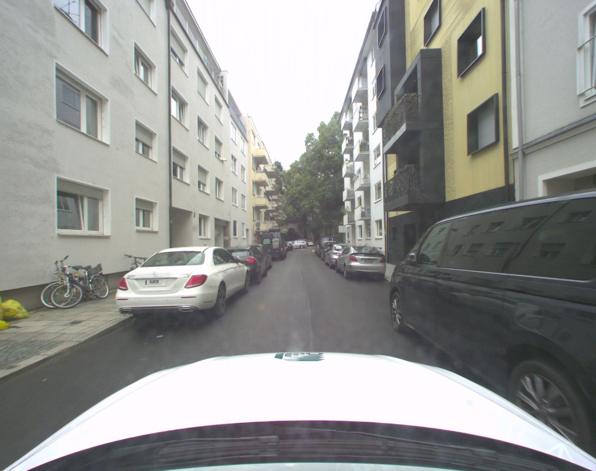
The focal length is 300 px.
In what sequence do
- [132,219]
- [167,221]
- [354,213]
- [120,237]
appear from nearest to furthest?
[120,237]
[132,219]
[167,221]
[354,213]

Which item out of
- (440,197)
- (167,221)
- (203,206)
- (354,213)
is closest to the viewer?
(440,197)

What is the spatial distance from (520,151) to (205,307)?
27.7ft

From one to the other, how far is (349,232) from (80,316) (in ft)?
108

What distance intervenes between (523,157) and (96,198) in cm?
1204

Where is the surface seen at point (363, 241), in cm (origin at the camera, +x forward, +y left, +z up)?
(2761, -597, -56)

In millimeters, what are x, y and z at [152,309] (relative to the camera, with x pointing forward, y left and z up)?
(5231, 2576, -1305)

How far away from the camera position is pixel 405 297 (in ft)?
15.4

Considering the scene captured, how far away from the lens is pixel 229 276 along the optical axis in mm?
6859

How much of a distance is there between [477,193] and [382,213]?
11.2 meters

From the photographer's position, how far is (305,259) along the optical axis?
977 inches

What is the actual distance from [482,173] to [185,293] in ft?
30.7

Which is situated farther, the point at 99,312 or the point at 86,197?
the point at 86,197

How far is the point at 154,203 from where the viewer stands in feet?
39.6

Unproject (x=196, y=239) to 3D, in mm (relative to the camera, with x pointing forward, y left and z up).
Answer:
(16519, 5652, -256)

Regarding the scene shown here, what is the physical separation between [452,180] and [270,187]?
3385 centimetres

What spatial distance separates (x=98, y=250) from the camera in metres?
8.76

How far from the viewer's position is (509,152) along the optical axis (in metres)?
8.32

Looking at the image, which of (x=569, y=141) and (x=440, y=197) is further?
(x=440, y=197)

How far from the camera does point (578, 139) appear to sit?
6.30 m

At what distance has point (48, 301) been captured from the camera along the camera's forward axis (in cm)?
713

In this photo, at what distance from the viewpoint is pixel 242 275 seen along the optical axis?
8363 mm

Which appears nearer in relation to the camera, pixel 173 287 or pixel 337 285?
pixel 173 287
